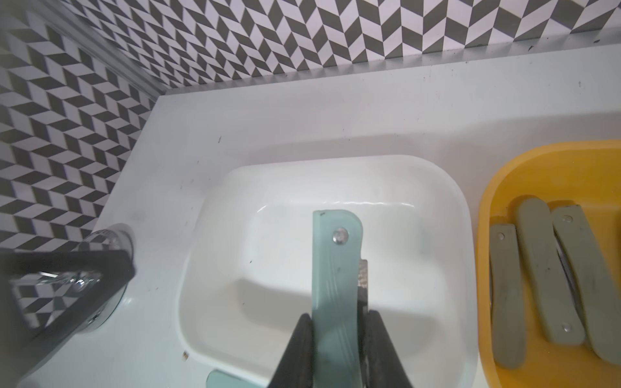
Determine whether the held mint knife near (x=336, y=255) is positioned farther from the camera than the point at (x=428, y=93).
=> no
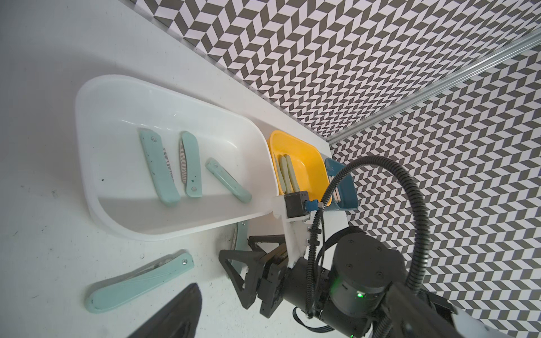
Determine whether the white storage box near (x=88, y=96) is positioned farther from the camera than the point at (x=489, y=240).
=> no
